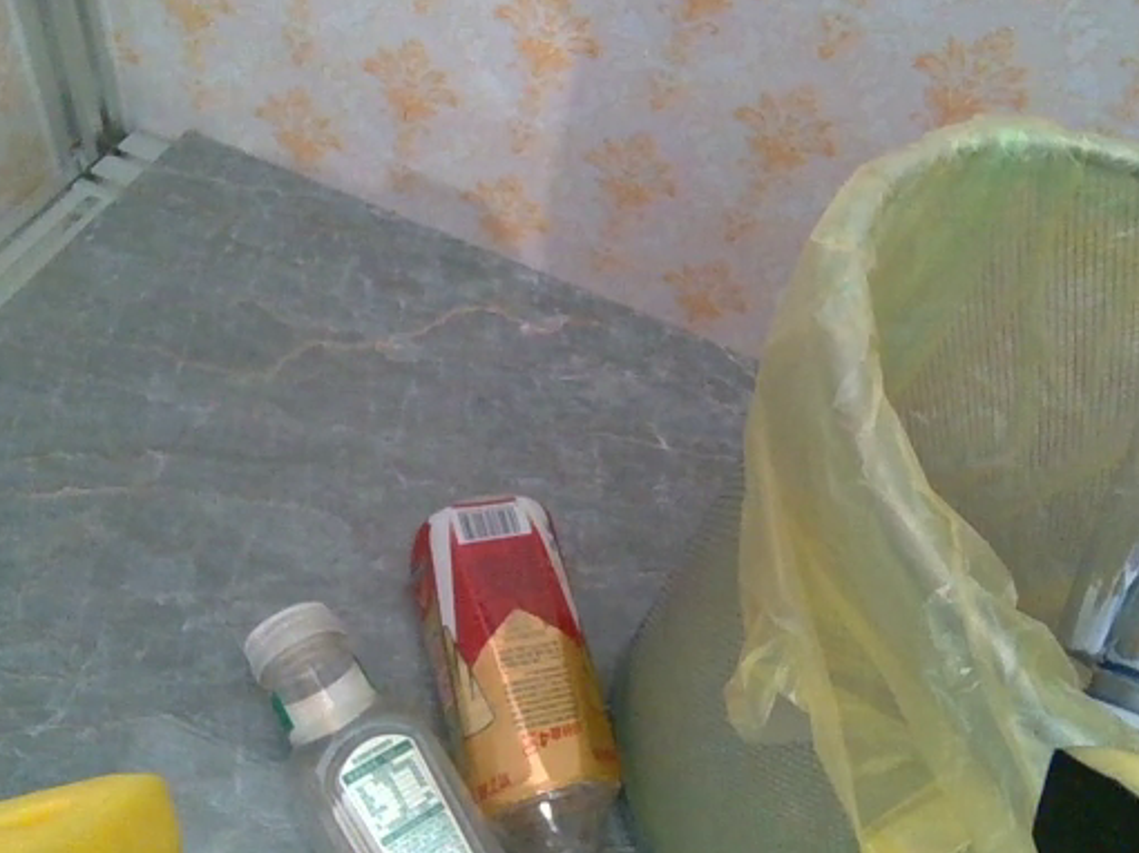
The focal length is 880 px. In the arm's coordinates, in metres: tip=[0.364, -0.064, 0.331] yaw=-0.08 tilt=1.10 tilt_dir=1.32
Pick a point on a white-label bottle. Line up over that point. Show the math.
White-label bottle: at (391, 816)
Spot straight below the gripper: below the image
Gap right in the image ≈ -0.002 m
Gap up in the image ≈ 0.061 m
Image right, in the arm's axes = (cos(yaw), sin(yaw)) = (cos(-0.08), sin(-0.08)) = (0.997, -0.080)
Image up, in the arm's axes = (-sin(yaw), cos(yaw)) = (0.080, 0.997)
Move = gap right × image right + gap up × image up = -0.002 × (0.997, -0.080) + 0.061 × (0.080, 0.997) = (0.003, 0.061) m
New position = tip + move = (0.364, -0.064) + (0.003, 0.061) = (0.367, -0.003) m
Distance to move = √(0.003² + 0.061²) = 0.061 m
Lined up before moving (within 0.02 m)? 0.061 ≥ 0.02, so no
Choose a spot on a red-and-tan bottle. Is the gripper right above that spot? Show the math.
Red-and-tan bottle: at (503, 673)
Spot straight below the gripper: below the image
Gap right in the image ≈ 0.035 m
Gap up in the image ≈ 0.121 m
Image right, in the arm's axes = (cos(yaw), sin(yaw)) = (cos(-0.08), sin(-0.08)) = (0.997, -0.080)
Image up, in the arm's axes = (-sin(yaw), cos(yaw)) = (0.080, 0.997)
Move = gap right × image right + gap up × image up = 0.035 × (0.997, -0.080) + 0.121 × (0.080, 0.997) = (0.045, 0.118) m
New position = tip + move = (0.364, -0.064) + (0.045, 0.118) = (0.409, 0.054) m
Distance to move = √(0.045² + 0.118²) = 0.126 m
Lined up (within 0.02 m)? 0.126 ≥ 0.02, so no
